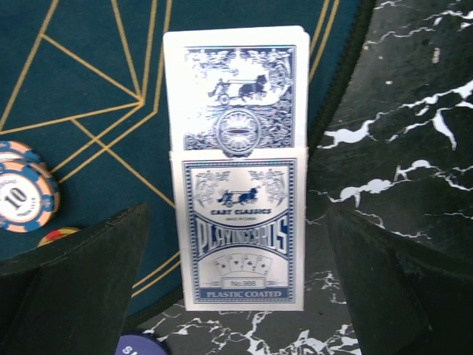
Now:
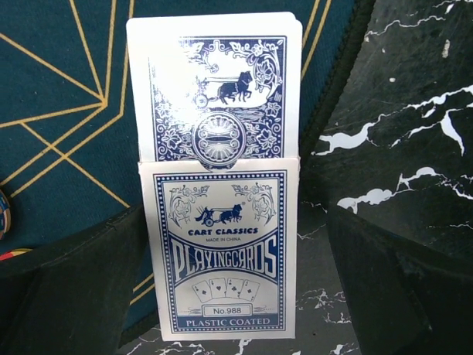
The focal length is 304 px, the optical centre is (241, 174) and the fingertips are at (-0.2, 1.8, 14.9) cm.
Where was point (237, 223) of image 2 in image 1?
[253, 205]
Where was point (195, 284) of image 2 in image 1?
[216, 258]
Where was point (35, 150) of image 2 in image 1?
[81, 142]
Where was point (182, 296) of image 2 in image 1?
[205, 269]
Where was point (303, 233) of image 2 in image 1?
[311, 218]
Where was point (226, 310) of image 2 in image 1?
[243, 283]
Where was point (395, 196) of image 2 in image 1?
[393, 186]
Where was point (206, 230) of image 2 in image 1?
[226, 210]
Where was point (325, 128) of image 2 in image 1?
[330, 125]
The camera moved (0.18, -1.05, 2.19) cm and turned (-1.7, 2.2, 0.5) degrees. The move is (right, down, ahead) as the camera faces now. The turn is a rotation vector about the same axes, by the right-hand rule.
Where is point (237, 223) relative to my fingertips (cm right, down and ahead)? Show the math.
Match in image 1: (253, 205)
Lens distortion: small
Corrected for the turn = (253, 205) rotated by (1.7, -2.2, -0.5) degrees = (242, 196)
Parallax in y = 196 − 223 = -27 px
Pixels from centre = 196 − 174 = 22 px
Depth = (focal length × move down − pixels from centre × move ahead) ÷ parallax = (304 × (-1.05) − 22 × 2.19) ÷ (-27) = (-319.2 − 48.18) ÷ (-27) = -367.38 ÷ (-27) = 13.6 cm
Right of the camera = (x − centre x) × depth ÷ focal length = (237 − 241) × 13.6 ÷ 304 = -0.2 cm
Down from the camera = (y − centre y) × depth ÷ focal length = (223 − 174) × 13.6 ÷ 304 = 2.2 cm
Offset = (right, down, depth) − fingertips = (-0.2, 2.2, 13.6) − (-0.2, 1.8, 14.9) = (0.0, 0.4, -1.3) cm
Is that point where the fingertips would close? yes
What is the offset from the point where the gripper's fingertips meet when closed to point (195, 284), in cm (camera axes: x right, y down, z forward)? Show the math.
Match in image 1: (216, 258)
Lens distortion: small
Corrected for the turn = (216, 258) rotated by (1.7, -2.2, -0.5) degrees = (205, 249)
Parallax in y = 249 − 284 = -35 px
Pixels from centre = 249 − 174 = 75 px
Depth = (focal length × move down − pixels from centre × move ahead) ÷ parallax = (304 × (-1.05) − 75 × 2.19) ÷ (-35) = (-319.2 − 164.25) ÷ (-35) = -483.45 ÷ (-35) = 13.8 cm
Right of the camera = (x − centre x) × depth ÷ focal length = (195 − 241) × 13.8 ÷ 304 = -2.1 cm
Down from the camera = (y − centre y) × depth ÷ focal length = (284 − 174) × 13.8 ÷ 304 = 5.0 cm
Offset = (right, down, depth) − fingertips = (-2.1, 5.0, 13.8) − (-0.2, 1.8, 14.9) = (-1.9, 3.2, -1.1) cm
Is that point where the fingertips would close? maybe
